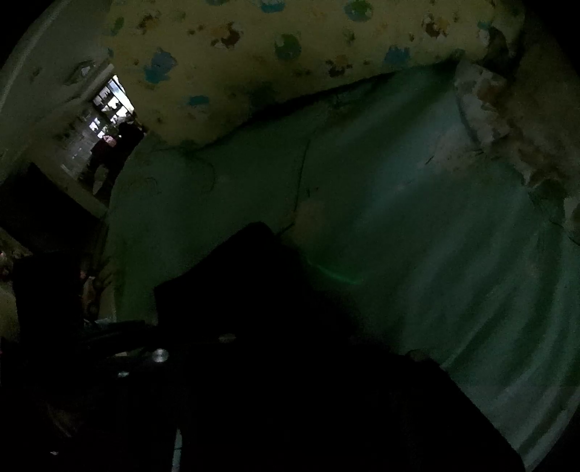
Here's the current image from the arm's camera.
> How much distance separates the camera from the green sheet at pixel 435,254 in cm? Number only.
11.7
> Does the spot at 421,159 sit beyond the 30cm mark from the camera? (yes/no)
No.
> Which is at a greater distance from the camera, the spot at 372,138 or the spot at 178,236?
spot at 178,236
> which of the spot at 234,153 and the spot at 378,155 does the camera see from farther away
spot at 234,153
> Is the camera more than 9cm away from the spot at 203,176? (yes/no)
Yes.
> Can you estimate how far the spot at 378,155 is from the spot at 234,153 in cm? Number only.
14.2
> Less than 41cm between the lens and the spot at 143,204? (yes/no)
Yes.
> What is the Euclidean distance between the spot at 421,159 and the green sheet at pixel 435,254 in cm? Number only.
7.6
